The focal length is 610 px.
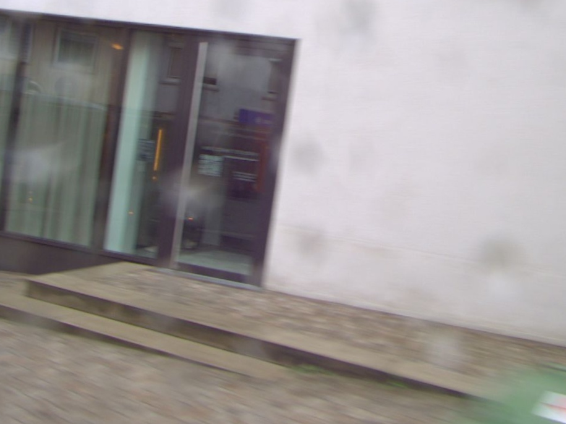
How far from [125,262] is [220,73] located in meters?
4.41

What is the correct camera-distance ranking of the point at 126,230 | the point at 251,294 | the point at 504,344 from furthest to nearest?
the point at 126,230 → the point at 251,294 → the point at 504,344

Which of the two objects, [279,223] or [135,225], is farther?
[135,225]

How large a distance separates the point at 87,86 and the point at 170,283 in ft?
10.2

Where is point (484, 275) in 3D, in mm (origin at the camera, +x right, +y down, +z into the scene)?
(2106, 643, 6234)

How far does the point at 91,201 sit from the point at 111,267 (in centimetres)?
149

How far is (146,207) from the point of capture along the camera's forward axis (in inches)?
354

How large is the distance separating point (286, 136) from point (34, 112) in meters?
3.70

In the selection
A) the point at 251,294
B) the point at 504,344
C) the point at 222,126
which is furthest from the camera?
the point at 222,126

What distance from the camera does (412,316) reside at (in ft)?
21.1

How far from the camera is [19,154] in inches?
329

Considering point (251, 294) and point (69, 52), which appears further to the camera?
point (69, 52)

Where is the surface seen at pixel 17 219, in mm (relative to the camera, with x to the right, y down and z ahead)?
(-3532, 91, 8455)

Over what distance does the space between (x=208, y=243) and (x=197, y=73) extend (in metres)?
4.25

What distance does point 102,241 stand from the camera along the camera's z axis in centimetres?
760

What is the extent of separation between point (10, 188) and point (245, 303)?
3829mm

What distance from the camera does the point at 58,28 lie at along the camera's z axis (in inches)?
326

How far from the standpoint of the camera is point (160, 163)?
922 centimetres

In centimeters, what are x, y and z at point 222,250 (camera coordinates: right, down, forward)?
(-103, 63, 1060)

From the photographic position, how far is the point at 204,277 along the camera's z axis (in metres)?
7.18

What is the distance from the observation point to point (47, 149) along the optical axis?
8.31m

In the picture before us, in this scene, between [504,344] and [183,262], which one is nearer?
[504,344]

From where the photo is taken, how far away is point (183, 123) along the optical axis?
727cm
